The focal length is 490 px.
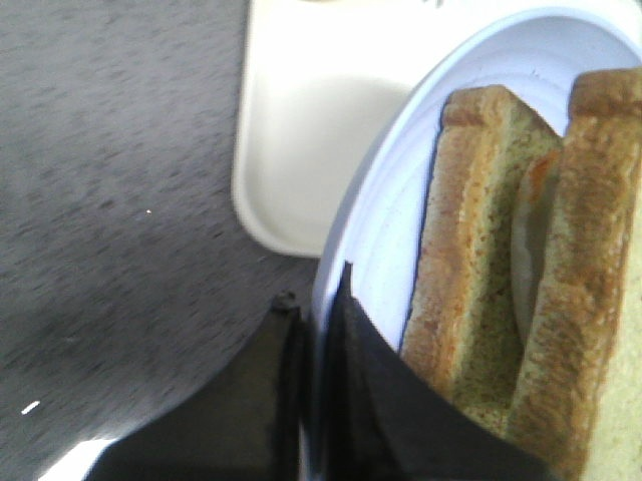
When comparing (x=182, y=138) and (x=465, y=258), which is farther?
(x=182, y=138)

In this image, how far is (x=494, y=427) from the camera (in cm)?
15.2

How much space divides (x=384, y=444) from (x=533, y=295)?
107 millimetres

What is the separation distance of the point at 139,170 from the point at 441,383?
16.8 centimetres

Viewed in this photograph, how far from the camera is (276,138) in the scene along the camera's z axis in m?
0.272

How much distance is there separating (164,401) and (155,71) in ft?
0.523

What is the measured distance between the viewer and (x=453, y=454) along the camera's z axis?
0.061 meters

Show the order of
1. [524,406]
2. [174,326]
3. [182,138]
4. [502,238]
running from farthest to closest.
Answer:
[182,138]
[174,326]
[502,238]
[524,406]

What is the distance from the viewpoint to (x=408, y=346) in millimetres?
157

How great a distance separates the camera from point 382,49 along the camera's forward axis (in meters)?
0.326

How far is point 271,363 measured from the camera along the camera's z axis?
0.085m

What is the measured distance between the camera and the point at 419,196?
0.544ft

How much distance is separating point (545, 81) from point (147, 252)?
0.605 ft

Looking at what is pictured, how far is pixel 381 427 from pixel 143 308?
0.182m

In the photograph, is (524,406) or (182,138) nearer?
(524,406)

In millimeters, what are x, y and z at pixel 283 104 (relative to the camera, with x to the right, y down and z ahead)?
(-22, -65, 280)

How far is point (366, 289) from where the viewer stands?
15.3 centimetres

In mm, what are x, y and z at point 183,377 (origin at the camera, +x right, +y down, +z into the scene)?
(-63, 73, 226)

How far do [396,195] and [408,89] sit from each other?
0.628 feet

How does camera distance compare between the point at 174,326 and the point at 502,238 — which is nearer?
the point at 502,238

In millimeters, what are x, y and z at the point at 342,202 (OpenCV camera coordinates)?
(5, -4, 125)

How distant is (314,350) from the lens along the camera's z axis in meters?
0.112

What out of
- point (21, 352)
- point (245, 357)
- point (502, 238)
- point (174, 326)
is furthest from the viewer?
point (174, 326)
